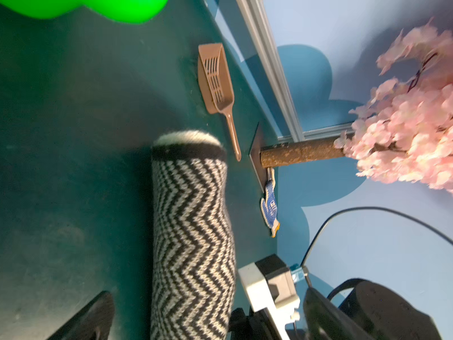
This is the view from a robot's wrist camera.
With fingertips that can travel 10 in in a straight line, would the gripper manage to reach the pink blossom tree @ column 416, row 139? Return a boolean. False
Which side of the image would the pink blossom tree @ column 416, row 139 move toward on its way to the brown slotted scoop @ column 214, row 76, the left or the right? Left
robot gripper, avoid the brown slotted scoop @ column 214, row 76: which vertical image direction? Down
